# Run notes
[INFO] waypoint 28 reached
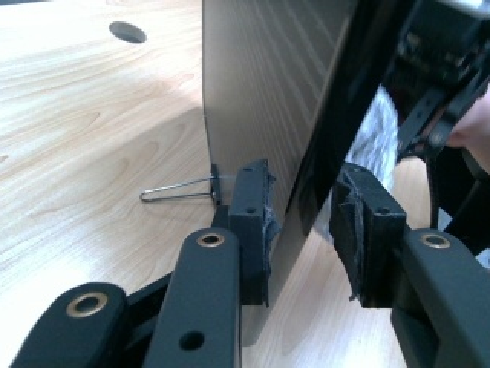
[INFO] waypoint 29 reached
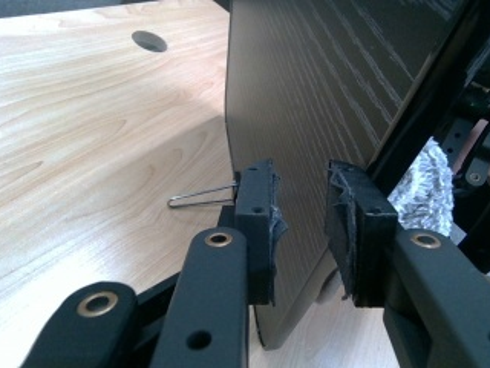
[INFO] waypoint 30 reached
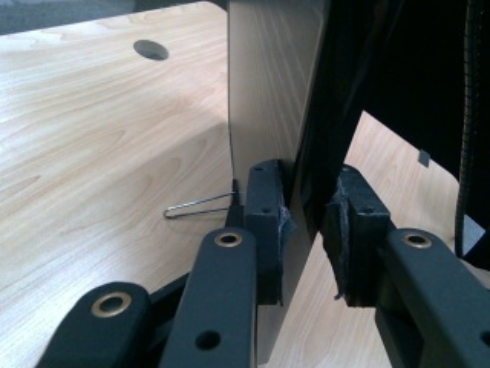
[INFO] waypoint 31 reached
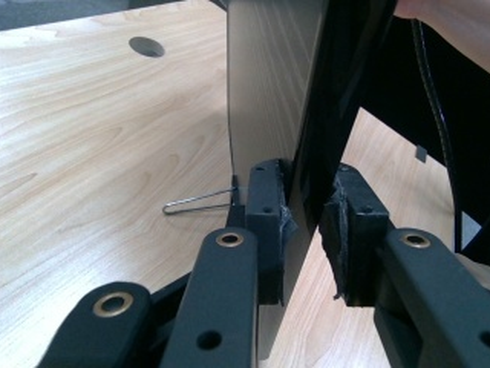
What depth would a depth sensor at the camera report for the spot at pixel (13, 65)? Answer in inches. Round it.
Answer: Approximately 14 in
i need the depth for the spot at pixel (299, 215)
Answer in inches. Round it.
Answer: Approximately 4 in
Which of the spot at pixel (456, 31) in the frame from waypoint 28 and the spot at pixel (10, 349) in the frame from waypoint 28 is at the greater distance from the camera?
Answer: The spot at pixel (10, 349) in the frame from waypoint 28
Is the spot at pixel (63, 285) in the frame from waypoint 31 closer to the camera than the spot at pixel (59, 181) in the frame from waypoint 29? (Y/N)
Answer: Y
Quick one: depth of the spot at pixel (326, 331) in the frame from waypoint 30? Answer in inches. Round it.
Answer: Approximately 12 in
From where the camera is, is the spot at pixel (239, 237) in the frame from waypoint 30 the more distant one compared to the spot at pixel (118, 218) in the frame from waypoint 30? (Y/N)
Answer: N
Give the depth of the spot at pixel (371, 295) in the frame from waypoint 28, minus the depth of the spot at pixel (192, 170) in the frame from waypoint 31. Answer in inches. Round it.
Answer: -11 in
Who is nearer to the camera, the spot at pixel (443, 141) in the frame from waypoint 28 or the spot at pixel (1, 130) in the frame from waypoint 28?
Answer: The spot at pixel (443, 141) in the frame from waypoint 28
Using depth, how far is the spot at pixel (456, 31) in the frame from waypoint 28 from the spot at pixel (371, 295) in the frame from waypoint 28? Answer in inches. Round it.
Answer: Approximately 6 in
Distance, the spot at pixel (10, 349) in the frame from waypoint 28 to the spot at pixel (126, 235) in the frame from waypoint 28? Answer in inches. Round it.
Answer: Approximately 4 in
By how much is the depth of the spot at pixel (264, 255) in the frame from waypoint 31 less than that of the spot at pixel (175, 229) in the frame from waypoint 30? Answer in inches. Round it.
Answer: 9 in
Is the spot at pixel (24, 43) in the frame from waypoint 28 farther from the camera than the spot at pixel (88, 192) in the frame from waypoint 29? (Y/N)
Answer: Y
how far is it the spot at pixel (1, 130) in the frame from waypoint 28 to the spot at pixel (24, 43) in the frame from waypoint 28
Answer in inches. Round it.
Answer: Approximately 5 in
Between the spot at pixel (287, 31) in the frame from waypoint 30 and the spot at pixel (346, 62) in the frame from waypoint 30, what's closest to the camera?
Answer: The spot at pixel (346, 62) in the frame from waypoint 30
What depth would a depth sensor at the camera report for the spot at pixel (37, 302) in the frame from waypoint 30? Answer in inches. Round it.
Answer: Approximately 9 in
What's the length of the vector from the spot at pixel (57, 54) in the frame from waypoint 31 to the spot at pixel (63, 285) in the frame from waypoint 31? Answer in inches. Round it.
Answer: Approximately 11 in
